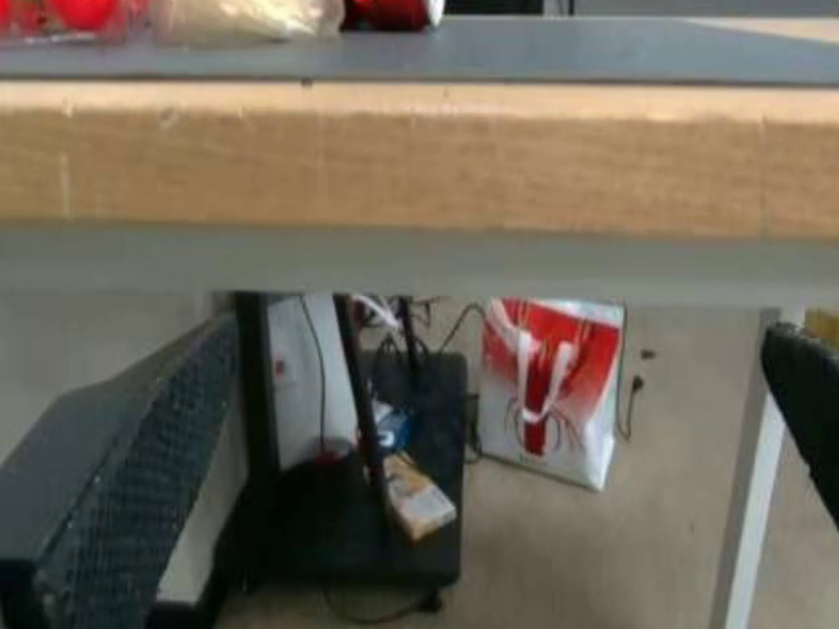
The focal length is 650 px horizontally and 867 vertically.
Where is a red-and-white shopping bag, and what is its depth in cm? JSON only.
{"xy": [548, 350], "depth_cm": 129.6}
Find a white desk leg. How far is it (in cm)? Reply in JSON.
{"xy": [751, 508], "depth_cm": 77.7}
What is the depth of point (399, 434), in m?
1.33
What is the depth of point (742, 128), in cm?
12.2
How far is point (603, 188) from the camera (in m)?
0.13
